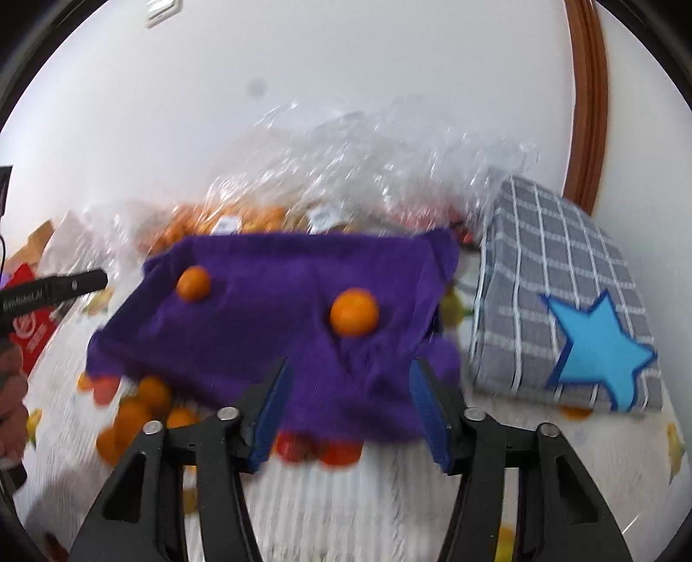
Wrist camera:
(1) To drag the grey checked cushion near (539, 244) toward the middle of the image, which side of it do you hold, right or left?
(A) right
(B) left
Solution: B
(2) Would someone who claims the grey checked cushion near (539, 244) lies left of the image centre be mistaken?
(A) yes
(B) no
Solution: A
